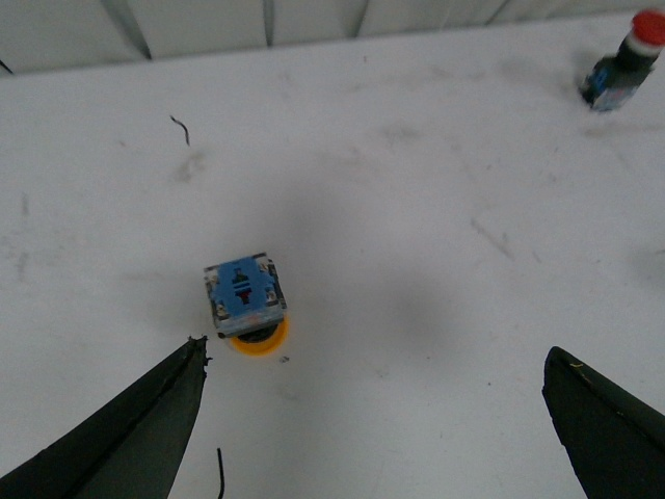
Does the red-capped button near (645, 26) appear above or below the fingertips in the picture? above
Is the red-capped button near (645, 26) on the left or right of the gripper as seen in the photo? right
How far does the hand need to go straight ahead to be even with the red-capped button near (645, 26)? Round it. 0.29 meters
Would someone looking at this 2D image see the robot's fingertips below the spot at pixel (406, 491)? no
